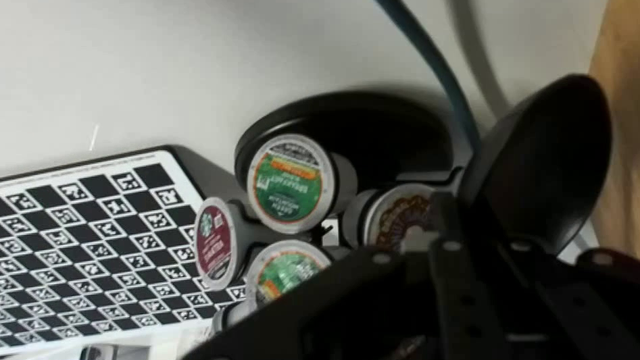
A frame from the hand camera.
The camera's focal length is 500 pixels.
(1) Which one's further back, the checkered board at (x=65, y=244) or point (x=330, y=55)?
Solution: The checkered board at (x=65, y=244).
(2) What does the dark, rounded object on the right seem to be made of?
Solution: Black plastic, it seems
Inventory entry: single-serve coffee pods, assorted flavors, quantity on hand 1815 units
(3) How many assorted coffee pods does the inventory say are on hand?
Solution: The inventory lists 1815 units on hand.
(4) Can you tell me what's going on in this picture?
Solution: A cluster of single-serve coffee pods sits on a pale surface between a black-and-white patterned board and some dark rounded objects, with a dark gripper reaching in from below.
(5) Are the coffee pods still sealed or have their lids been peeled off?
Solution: They look sealed
